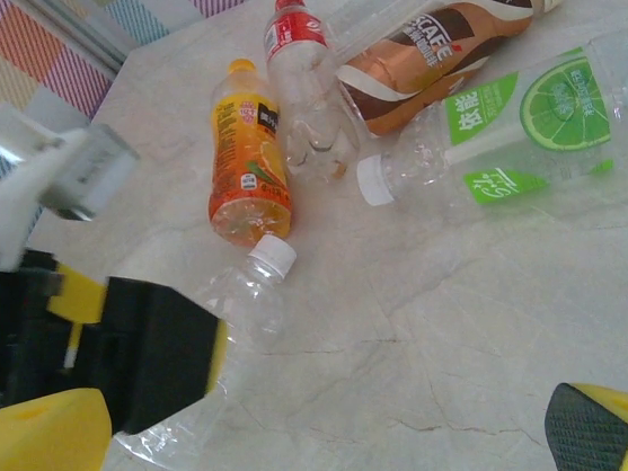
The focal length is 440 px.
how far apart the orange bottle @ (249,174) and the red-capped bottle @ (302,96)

approx. 8 centimeters

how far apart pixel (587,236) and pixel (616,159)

approx. 5 centimeters

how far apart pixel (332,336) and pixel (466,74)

approx. 20 centimeters

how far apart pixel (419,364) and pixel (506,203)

approx. 11 centimeters

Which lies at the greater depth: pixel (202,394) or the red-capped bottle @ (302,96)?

the red-capped bottle @ (302,96)

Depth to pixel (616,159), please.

approx. 24 centimeters

